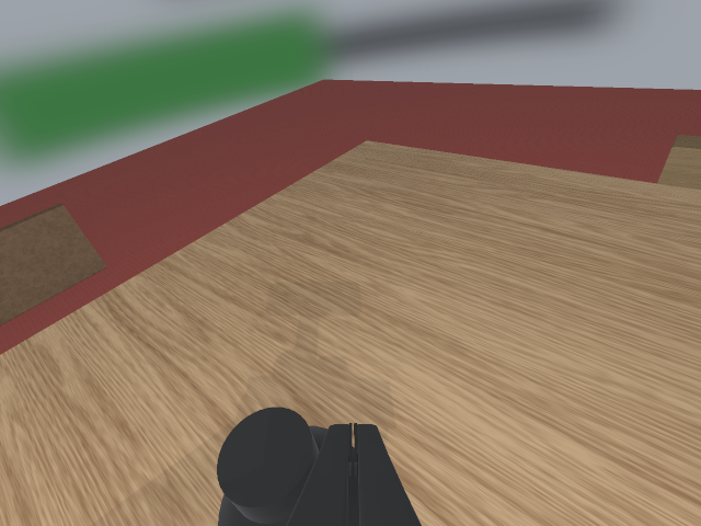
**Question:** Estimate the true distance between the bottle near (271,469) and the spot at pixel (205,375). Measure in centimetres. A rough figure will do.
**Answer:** It's about 21 cm.

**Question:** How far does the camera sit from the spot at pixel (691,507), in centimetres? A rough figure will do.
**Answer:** The depth is 19 cm.

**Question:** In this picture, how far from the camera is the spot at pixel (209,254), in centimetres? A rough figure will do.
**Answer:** It's about 44 cm away.

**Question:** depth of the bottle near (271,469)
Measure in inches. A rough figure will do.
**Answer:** 4 in or so.

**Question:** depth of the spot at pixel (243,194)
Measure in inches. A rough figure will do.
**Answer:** Approximately 111 in.

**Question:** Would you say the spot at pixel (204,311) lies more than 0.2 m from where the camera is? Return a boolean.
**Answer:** True

